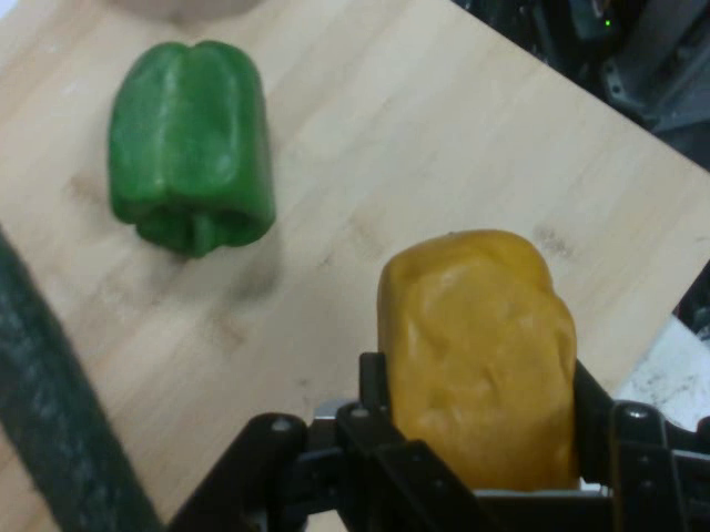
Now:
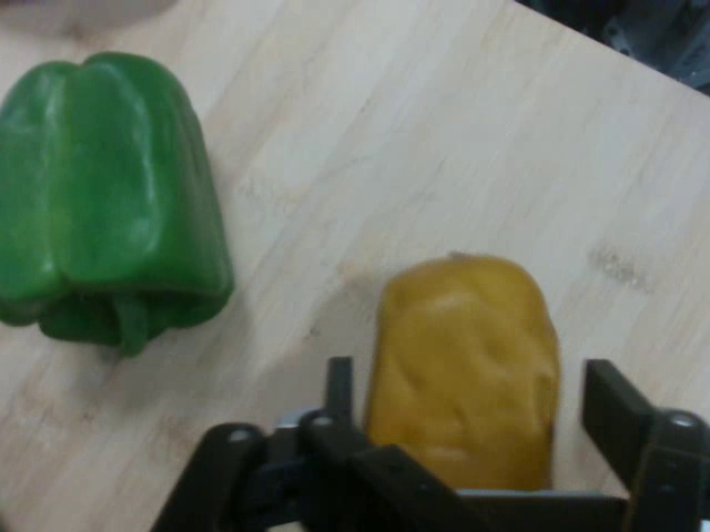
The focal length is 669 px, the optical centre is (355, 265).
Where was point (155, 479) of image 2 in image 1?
[201, 352]
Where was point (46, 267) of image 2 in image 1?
[157, 181]
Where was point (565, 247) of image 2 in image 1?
[518, 223]
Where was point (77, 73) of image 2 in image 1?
[190, 53]
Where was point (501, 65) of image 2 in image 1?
[490, 86]
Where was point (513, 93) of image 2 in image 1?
[496, 107]
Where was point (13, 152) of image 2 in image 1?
[143, 101]
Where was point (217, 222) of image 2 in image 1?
[269, 172]
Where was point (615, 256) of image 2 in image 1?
[552, 234]
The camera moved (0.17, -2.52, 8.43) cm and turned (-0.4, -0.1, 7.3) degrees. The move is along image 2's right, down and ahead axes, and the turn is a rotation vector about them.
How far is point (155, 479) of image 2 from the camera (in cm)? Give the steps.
Match in image 1: (201, 352)
Lens distortion: small
Without the rotation = (201, 352) rotated by (0.4, 0.1, -7.3) degrees = (214, 366)
Shift in y = 366 - 479 = -113 px
Pixels from centre = 366 - 265 = 101 px
Depth = (focal length * move down - pixels from centre * move ahead) / shift = (669 * (-2.52) - 101 * 8.43) / (-113) = (-1685.88 - 851.43) / (-113) = -2537.31 / (-113) = 22.5 cm
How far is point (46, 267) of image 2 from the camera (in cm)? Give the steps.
Match in image 1: (157, 181)
Lens distortion: small
Without the rotation = (157, 181) rotated by (0.4, 0.1, -7.3) degrees = (149, 202)
Shift in x = 149 - 46 = 103 px
Pixels from centre = 149 - 355 = -206 px
Depth = (focal length * move right - pixels from centre * move ahead) / shift = (669 * 0.17 - (-206) * 8.43) / 103 = (113.73 - (-1736.58)) / 103 = 1850.31 / 103 = 18.0 cm
